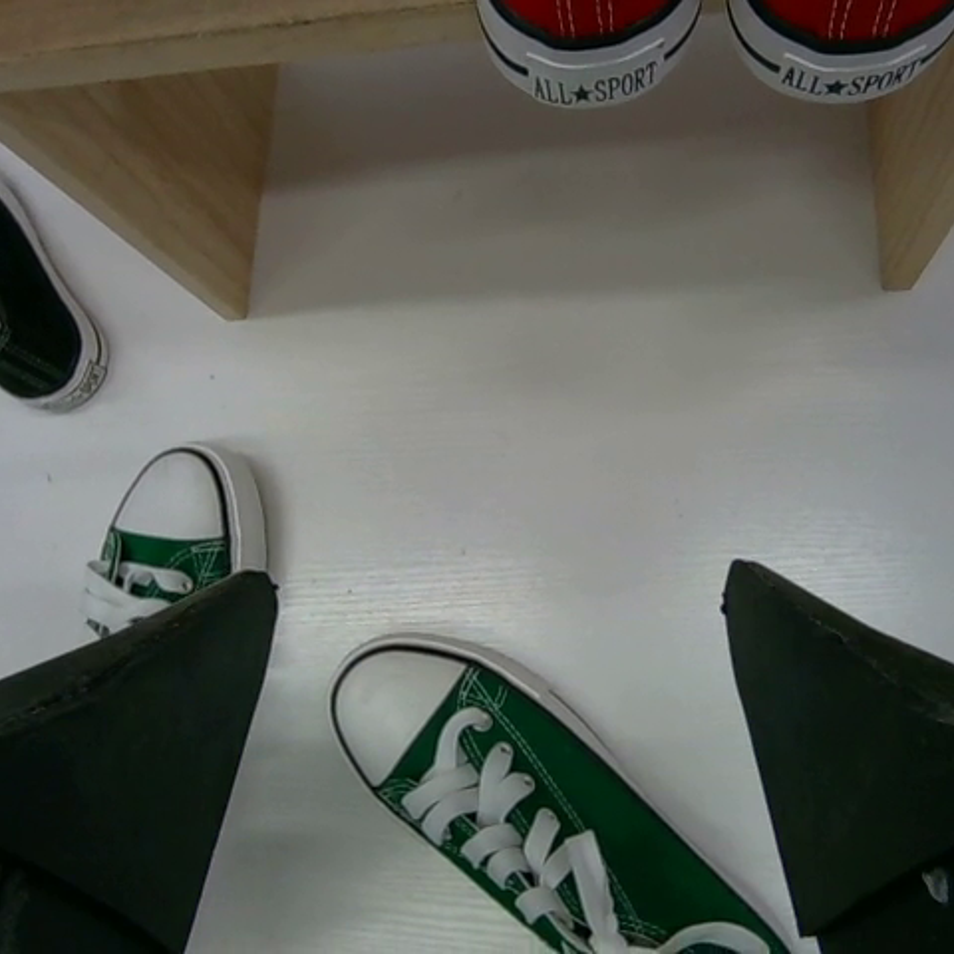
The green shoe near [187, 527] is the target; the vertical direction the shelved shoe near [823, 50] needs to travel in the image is down.
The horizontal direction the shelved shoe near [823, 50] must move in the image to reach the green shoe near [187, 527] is left.
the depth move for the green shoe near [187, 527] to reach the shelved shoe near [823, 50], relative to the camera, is closer
